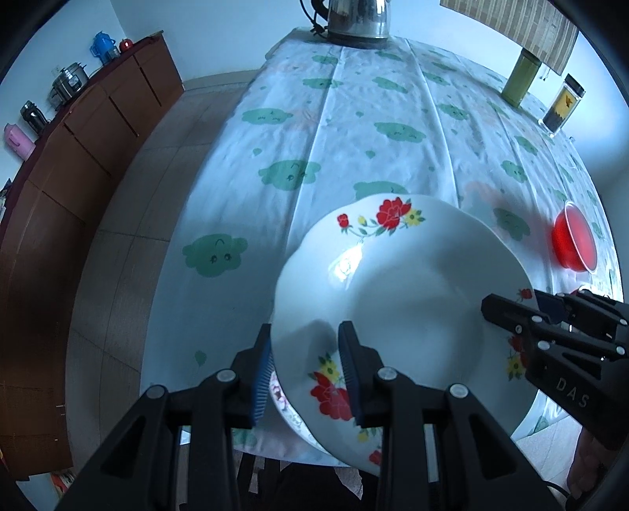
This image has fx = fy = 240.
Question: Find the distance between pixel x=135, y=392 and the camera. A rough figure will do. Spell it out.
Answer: Ninety-one centimetres

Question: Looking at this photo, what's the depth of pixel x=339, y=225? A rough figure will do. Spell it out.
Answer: Fourteen centimetres

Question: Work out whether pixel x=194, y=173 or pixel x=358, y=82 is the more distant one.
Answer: Pixel x=194, y=173

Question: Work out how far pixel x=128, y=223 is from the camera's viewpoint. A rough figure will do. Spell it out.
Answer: One hundred twenty-one centimetres

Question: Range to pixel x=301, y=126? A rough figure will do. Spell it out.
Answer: Twenty-seven centimetres

